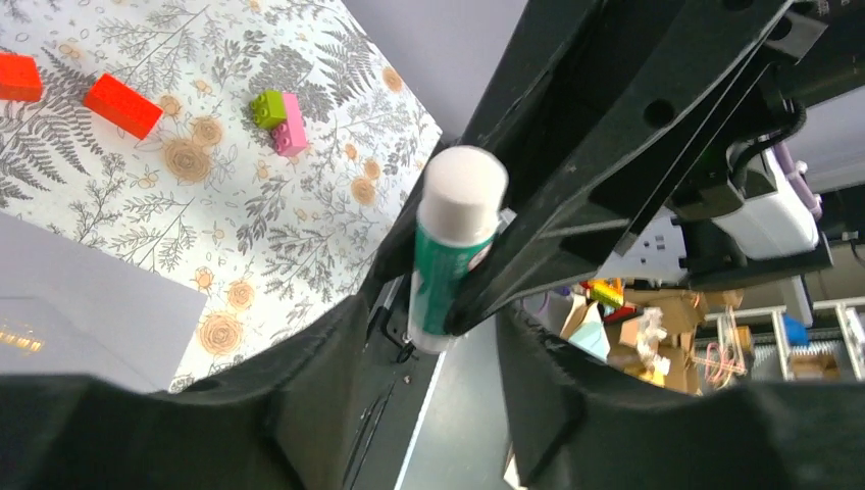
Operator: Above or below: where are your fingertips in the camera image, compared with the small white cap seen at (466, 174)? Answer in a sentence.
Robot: In the camera image, the fingertips are below the small white cap seen at (466, 174).
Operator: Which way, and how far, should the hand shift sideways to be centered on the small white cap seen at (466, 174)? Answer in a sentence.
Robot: The lateral offset of the small white cap seen at (466, 174) from the gripper fingertips is 0.4 inches to the right.
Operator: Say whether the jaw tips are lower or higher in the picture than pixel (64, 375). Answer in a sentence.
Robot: The jaw tips are higher in the picture.
